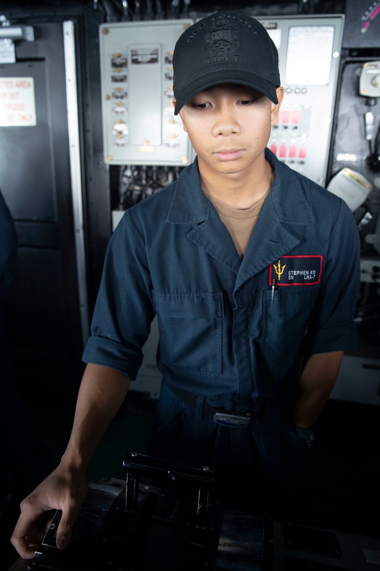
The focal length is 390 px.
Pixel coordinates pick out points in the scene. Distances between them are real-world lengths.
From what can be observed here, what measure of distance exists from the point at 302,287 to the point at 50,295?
6.54 ft

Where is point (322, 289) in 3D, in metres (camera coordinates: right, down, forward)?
(0.40, 0.01, 1.17)

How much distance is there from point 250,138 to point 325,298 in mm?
527

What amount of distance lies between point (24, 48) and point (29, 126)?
1.41 feet

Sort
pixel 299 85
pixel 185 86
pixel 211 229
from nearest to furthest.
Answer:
pixel 185 86 → pixel 211 229 → pixel 299 85

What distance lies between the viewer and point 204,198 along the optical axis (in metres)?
1.13

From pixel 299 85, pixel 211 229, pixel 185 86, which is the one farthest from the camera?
pixel 299 85

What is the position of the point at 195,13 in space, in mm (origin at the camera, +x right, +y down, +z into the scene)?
(33, -1532, 2195)

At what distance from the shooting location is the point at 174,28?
6.86 feet

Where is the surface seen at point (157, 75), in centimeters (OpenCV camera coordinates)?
(-18, -117, 218)

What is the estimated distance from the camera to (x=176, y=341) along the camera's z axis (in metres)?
1.16

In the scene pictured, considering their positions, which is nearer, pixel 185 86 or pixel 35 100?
pixel 185 86

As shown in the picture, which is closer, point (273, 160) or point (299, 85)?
point (273, 160)

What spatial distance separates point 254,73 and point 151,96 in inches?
60.3

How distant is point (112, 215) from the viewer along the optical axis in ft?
8.10

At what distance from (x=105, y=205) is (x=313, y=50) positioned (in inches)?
57.4

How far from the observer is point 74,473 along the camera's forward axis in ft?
2.56

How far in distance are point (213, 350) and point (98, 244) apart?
5.40ft

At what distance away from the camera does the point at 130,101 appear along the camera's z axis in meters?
2.25

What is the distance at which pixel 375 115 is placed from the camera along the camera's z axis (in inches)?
90.7

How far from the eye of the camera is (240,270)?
3.53 feet

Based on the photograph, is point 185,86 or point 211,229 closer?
point 185,86

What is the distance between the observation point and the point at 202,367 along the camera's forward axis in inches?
44.8
